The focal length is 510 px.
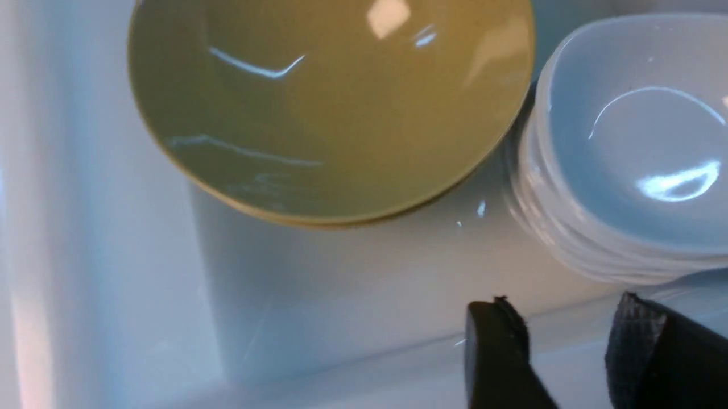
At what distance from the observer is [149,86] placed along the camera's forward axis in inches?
11.52

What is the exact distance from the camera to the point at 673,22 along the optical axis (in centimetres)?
26.0

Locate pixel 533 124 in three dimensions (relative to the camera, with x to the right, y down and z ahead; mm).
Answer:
(85, -44, 261)

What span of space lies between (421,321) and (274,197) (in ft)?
0.425

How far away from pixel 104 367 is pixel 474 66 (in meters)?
0.318

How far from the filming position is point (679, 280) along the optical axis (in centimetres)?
32.9

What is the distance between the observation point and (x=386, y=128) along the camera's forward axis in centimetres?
33.9

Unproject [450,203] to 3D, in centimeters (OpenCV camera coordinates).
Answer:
(5.8, -0.5, 35.9)

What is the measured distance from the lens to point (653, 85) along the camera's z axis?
0.270m

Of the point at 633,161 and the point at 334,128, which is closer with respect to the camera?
the point at 633,161

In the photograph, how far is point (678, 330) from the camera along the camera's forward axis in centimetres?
9.3

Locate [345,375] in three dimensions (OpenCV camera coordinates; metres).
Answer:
(-0.014, 0.109, 0.338)

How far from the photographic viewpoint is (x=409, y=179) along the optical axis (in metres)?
0.301

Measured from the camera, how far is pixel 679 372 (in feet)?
0.301

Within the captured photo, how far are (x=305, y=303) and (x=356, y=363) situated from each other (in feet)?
0.176

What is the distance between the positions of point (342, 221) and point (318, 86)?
13.9cm

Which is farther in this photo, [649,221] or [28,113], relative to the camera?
[28,113]

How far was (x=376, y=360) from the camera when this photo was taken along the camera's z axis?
1.110 ft

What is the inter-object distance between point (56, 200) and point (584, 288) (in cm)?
39.0

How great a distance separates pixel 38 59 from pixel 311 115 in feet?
0.859

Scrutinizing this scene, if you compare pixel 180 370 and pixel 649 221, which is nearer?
pixel 649 221
